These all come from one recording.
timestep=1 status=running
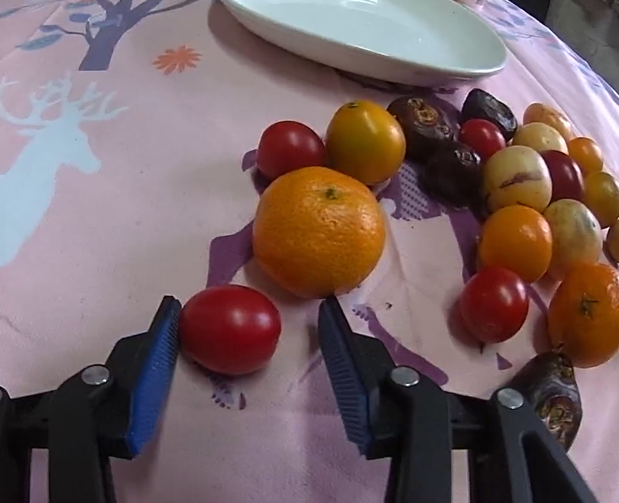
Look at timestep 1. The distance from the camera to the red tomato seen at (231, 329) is 4.1 in.
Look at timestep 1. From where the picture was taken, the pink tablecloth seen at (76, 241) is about 5.0 in away.
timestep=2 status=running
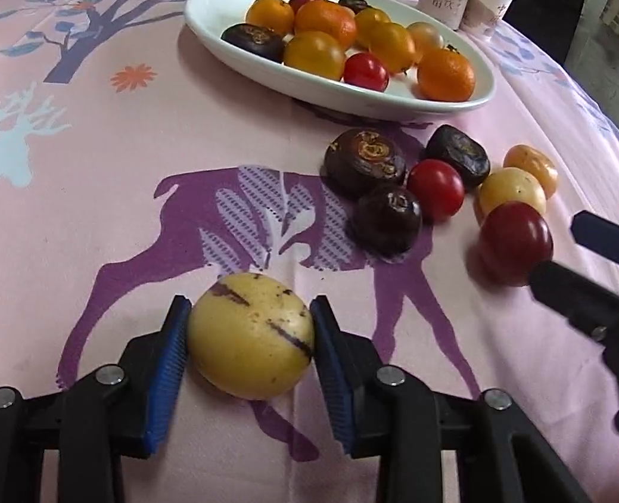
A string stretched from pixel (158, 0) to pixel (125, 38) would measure 3.8 in.
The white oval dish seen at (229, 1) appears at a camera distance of 10.3 in.
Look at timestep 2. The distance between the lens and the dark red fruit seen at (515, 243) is 5.8 in.
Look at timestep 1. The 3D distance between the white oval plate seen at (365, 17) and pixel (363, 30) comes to 1.3 in.
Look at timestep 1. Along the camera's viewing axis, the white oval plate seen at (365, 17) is 11.2 in out.
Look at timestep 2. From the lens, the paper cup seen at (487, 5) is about 14.4 in away.
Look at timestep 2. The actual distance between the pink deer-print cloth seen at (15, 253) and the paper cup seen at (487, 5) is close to 21.7 in.
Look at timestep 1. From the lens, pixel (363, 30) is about 10.5 in away.
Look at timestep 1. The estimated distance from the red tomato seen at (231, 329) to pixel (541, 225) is 5.2 in.
